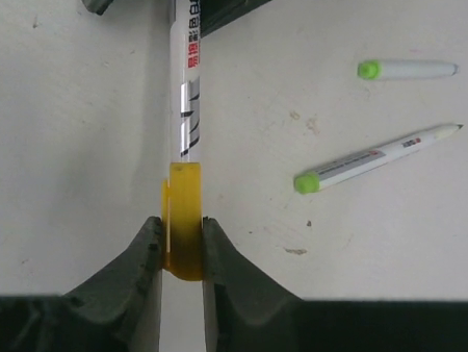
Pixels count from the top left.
(1) Exercise: find the lateral displacement from the fingertips to the pen at 342,170. Measure in mm. Roughly is fine. Positive means left.
Solution: -82
(2) Along the approach vector, what's the offset from the TCP to the pen at 342,170, in mm? Roughly is fine.
Solution: 56
